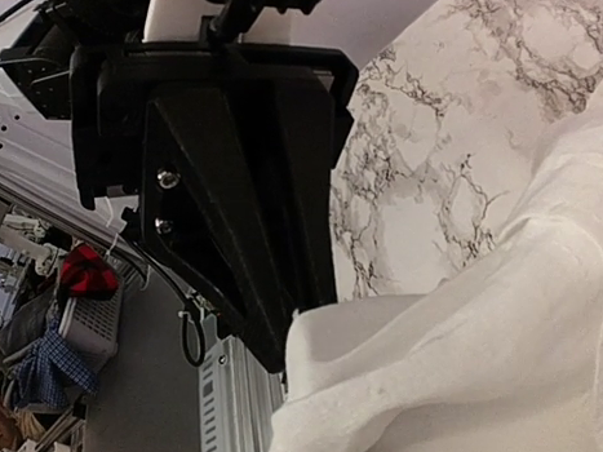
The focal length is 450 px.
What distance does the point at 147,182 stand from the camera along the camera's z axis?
5.18 inches

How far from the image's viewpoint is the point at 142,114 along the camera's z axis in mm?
123

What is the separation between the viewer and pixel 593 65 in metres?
0.278

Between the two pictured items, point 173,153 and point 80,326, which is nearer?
point 173,153

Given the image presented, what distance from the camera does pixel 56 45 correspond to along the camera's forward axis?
0.205m

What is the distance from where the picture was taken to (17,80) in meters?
0.221

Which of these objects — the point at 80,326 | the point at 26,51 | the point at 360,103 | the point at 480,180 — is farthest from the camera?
the point at 80,326

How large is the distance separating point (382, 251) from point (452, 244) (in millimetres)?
67

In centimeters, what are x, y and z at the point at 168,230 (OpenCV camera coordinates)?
(-4.4, 0.1, 14.4)

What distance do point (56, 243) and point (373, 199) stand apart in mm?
1177

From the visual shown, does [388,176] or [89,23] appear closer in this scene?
[89,23]

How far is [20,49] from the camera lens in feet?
0.701

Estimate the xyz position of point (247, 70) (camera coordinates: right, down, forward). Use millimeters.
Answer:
(-17, -48, 130)

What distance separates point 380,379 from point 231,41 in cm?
11.2

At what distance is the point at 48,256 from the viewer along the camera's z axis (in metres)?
1.207

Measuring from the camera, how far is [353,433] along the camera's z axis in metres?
0.077

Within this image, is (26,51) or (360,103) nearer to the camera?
(26,51)

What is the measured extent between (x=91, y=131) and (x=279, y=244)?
0.246 feet

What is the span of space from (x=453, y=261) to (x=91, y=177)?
244mm

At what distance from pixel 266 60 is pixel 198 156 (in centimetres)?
5.3

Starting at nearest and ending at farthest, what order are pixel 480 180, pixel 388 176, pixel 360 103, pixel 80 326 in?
pixel 480 180 → pixel 388 176 → pixel 360 103 → pixel 80 326

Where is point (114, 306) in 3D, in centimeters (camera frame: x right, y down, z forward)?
(-33.8, 14.5, 74.8)

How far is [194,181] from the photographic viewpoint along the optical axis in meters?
0.112
